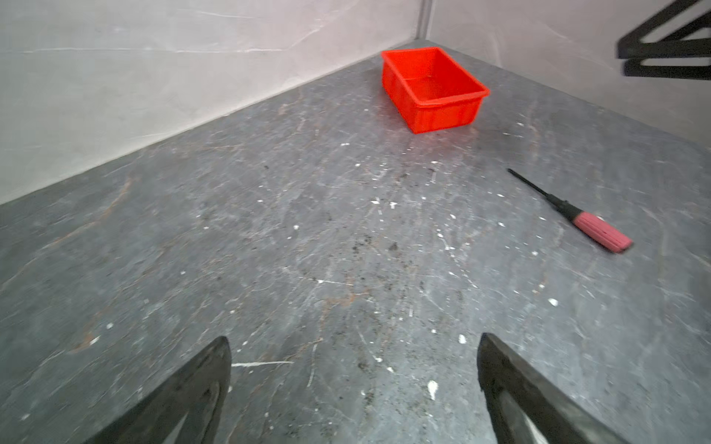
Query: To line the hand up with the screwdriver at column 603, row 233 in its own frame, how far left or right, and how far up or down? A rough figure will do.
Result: It's 31 cm to the right and 7 cm down.
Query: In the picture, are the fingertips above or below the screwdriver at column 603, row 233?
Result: In the picture, the fingertips are below the screwdriver at column 603, row 233.
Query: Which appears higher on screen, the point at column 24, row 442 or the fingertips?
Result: In the picture, the fingertips appear higher than the point at column 24, row 442.
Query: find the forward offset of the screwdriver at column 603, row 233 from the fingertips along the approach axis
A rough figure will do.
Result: 20 cm more.
